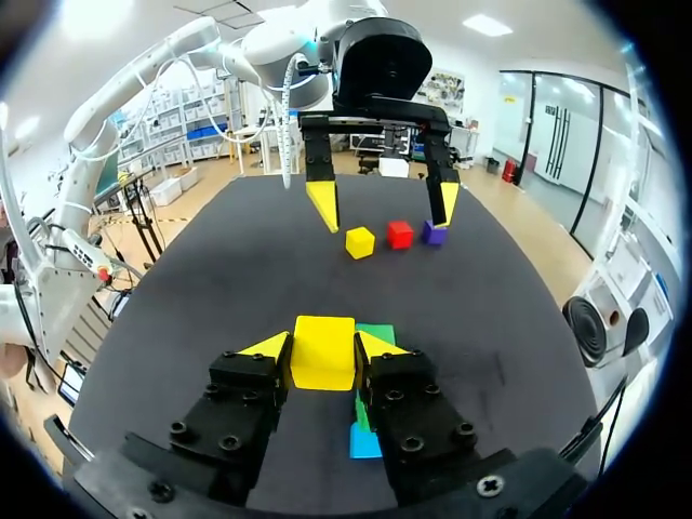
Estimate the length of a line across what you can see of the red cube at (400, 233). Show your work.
True size ~ 4.2 cm
Opposite edges: (400, 222), (400, 249)
Size in pixels = 249 - 222 = 27 px
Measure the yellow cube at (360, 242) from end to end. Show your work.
True size ~ 4.5 cm
Opposite edges: (360, 227), (360, 258)
Size in pixels = 258 - 227 = 31 px
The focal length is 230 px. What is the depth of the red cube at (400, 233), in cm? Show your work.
Distance from the camera = focal length * true size / size in pixels = 230 * 4.2 / 27 = 35.8 cm
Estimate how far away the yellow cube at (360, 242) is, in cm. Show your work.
Distance from the camera = focal length * true size / size in pixels = 230 * 4.5 / 31 = 33.4 cm
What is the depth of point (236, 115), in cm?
346.0
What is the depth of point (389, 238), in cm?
35.1
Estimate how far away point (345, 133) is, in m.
0.184
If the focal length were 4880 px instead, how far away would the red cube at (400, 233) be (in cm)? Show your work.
Distance from the camera = focal length * true size / size in pixels = 4880 * 4.2 / 27 = 759.1 cm
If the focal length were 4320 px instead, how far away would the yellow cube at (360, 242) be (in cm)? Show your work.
Distance from the camera = focal length * true size / size in pixels = 4320 * 4.5 / 31 = 627.1 cm
